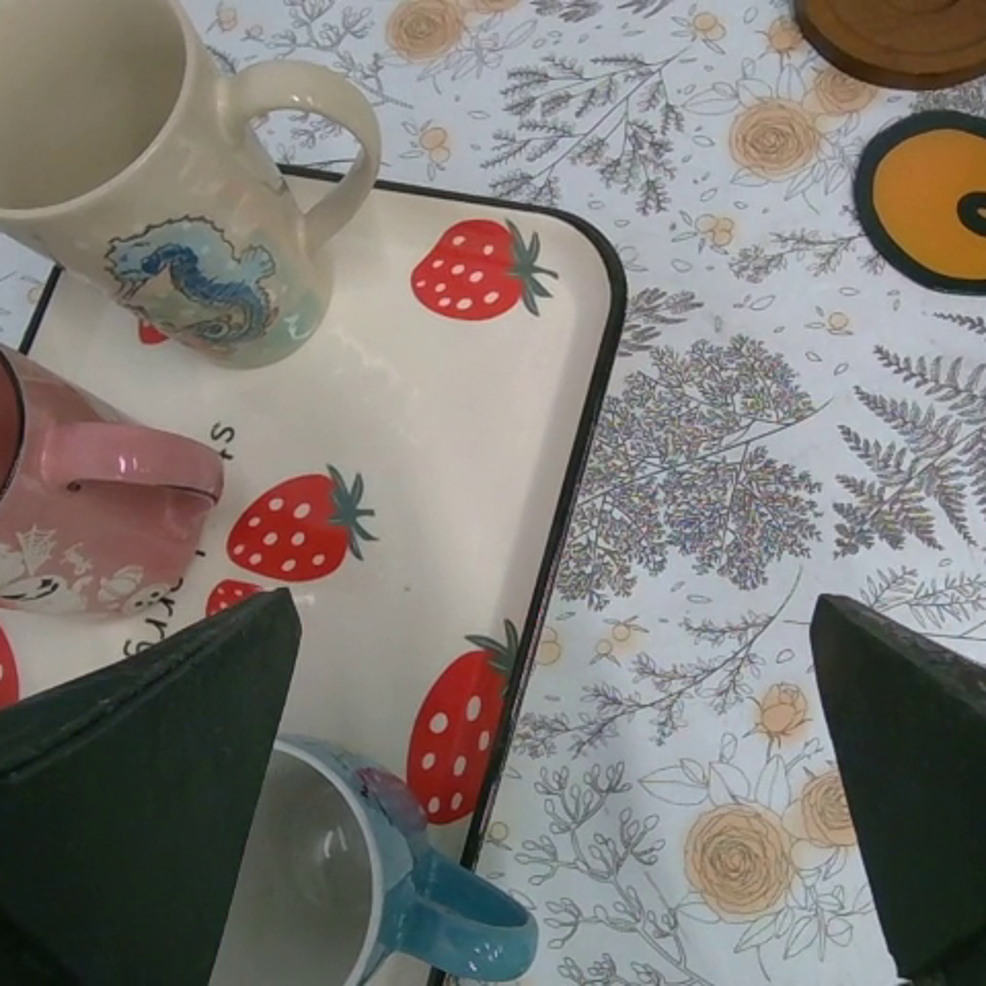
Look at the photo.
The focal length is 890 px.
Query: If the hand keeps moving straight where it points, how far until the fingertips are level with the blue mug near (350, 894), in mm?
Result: 16 mm
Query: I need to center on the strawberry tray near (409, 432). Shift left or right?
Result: left
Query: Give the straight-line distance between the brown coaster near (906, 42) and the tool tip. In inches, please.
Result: 14.2 in
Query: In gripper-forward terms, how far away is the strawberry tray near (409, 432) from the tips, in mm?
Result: 184 mm
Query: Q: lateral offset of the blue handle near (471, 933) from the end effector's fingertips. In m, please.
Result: 0.023 m left
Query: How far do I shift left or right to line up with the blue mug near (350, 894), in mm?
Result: 76 mm left
